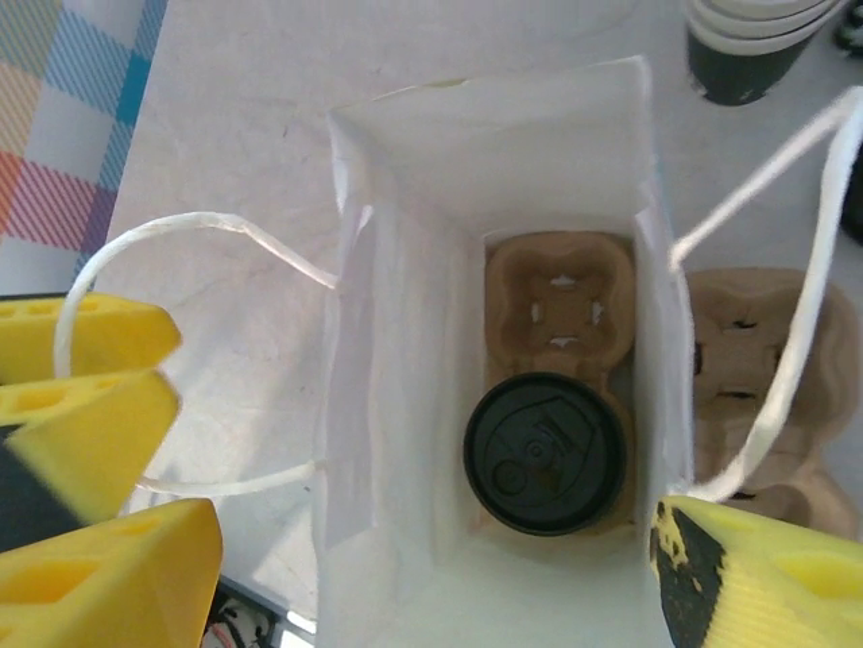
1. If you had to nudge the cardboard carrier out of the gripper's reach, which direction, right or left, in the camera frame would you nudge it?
right
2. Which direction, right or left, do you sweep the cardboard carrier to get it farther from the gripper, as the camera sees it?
right
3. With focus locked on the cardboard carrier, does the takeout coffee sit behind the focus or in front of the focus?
in front of the focus
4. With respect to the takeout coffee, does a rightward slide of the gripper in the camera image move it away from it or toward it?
toward it
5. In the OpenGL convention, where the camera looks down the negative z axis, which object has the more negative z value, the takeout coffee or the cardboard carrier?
the cardboard carrier
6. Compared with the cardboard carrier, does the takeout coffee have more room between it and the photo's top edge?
yes
